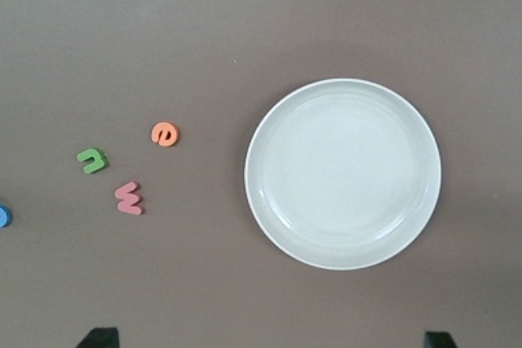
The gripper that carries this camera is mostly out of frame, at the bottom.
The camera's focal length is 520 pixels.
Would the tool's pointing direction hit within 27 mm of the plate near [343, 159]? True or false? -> False.
